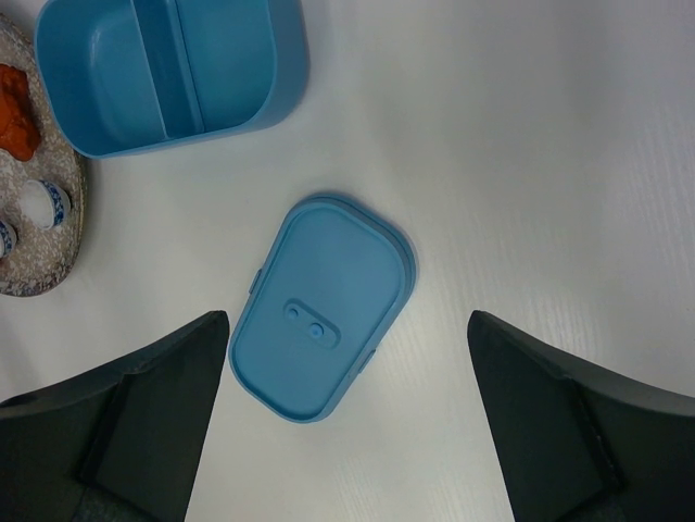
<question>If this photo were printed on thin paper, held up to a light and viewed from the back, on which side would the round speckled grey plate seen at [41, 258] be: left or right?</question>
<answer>Right</answer>
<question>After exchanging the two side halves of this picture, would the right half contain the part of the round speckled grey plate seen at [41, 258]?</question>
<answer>Yes</answer>
